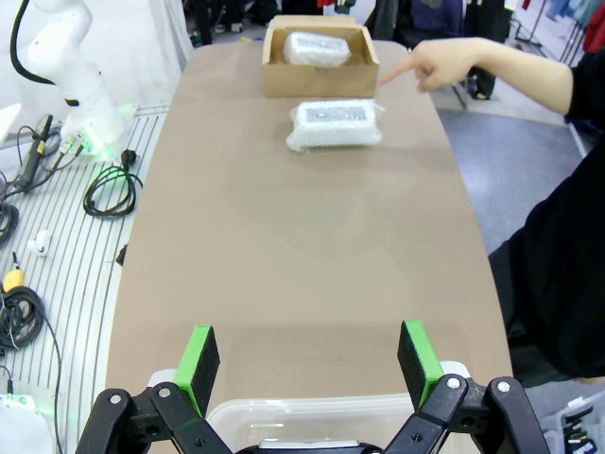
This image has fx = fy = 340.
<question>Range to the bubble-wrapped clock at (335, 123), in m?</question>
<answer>Roughly 0.589 m</answer>
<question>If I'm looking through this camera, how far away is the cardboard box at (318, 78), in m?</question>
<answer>Roughly 0.668 m</answer>
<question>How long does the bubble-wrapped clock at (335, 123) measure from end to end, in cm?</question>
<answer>Roughly 15.1 cm</answer>
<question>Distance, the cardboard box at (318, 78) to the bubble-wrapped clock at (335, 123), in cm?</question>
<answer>Roughly 15.4 cm</answer>
